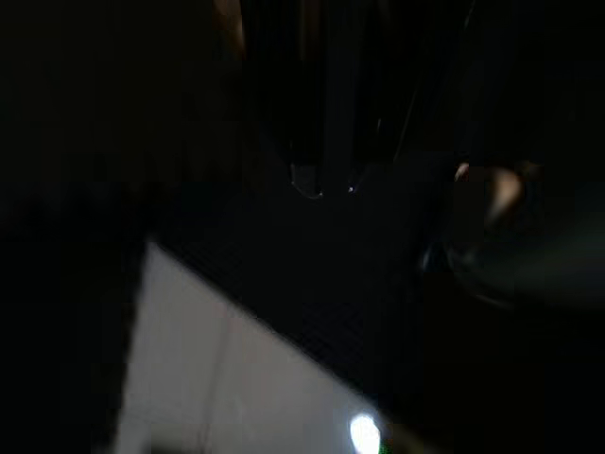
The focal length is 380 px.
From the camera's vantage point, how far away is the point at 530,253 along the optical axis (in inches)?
12.62
